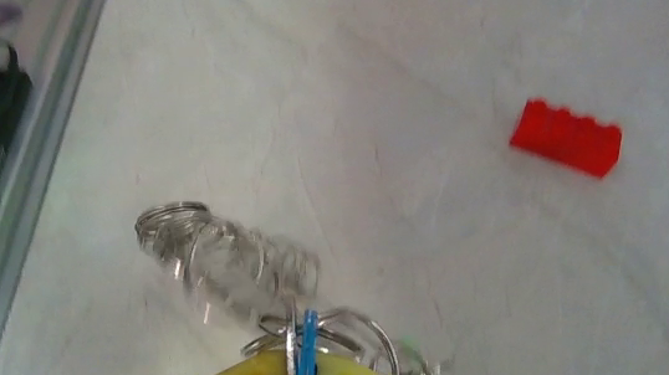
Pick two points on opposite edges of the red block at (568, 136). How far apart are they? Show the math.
True size ≈ 3.2 cm
Edge pixels: (559, 162), (577, 115)
Size in the image = √((577 - 559)² + (162 - 115)²) = 50 px
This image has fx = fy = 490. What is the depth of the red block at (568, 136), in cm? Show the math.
Depth = focal length × true size / size in the image = 490 × 3.2 / 50 = 31.4 cm
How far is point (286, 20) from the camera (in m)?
0.413
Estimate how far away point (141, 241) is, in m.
0.278
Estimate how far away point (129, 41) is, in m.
0.391
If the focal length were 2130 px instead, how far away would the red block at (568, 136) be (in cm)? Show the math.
Depth = focal length × true size / size in the image = 2130 × 3.2 / 50 = 136.3 cm
